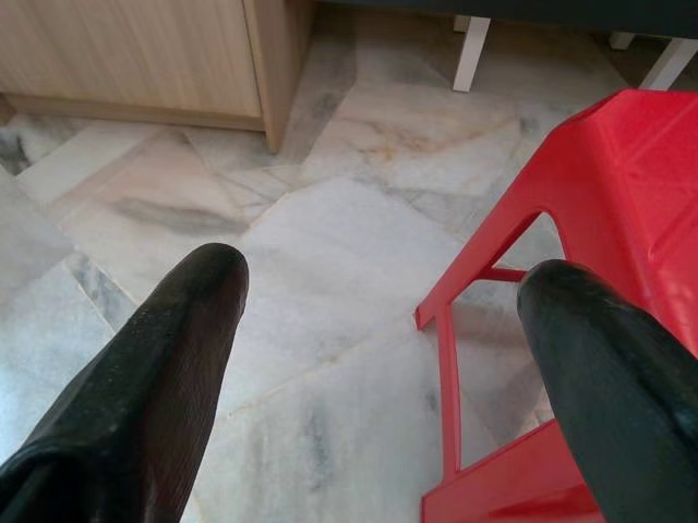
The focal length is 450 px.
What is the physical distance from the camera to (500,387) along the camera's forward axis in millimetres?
651

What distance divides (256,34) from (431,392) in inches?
23.36

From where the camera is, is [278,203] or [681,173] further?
[278,203]

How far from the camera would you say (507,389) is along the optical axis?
64.9cm

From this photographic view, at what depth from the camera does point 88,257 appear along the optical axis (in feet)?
2.42

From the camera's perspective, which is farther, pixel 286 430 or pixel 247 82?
pixel 247 82

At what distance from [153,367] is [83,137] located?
1004 millimetres

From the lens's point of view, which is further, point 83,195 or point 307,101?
point 307,101

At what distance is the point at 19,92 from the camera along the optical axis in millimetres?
810

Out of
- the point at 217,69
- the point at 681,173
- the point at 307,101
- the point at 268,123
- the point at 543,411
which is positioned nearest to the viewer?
the point at 681,173

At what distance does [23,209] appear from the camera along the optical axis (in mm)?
786

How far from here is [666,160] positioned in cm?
27.5

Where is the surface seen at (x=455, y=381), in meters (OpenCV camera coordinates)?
(0.121, 0.142, 0.517)

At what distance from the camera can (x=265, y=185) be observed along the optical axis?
83.2cm

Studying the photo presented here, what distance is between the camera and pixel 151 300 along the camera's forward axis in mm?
75

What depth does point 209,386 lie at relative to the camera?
0.261 ft

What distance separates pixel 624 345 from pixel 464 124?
0.94 metres

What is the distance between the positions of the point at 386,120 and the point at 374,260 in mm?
353

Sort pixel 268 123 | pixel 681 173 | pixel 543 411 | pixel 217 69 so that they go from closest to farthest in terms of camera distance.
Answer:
pixel 681 173 < pixel 543 411 < pixel 217 69 < pixel 268 123

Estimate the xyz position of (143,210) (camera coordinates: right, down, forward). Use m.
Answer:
(-0.381, -0.093, 0.793)

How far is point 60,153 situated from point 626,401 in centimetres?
103.2

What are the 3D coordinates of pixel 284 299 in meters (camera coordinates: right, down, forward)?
(-0.112, 0.060, 0.711)

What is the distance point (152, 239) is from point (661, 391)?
2.647 feet
